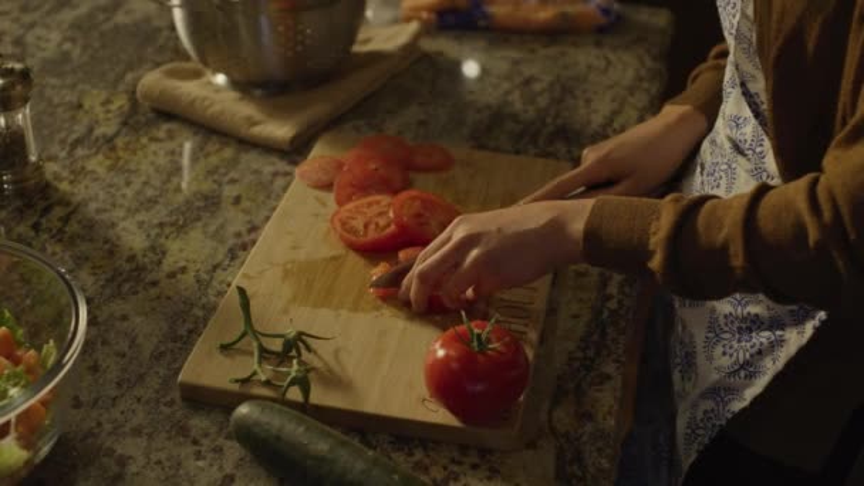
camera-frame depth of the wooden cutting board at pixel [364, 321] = 128 centimetres
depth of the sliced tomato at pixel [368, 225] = 137 centimetres
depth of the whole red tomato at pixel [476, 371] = 116 centimetres
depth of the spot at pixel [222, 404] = 122 centimetres
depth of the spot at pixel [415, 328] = 127 centimetres
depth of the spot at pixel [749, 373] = 128 centimetres
